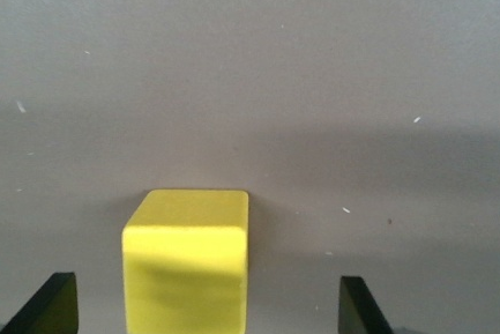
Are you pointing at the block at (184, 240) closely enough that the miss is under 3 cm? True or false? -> True.
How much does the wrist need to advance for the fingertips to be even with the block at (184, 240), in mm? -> ~19 mm.
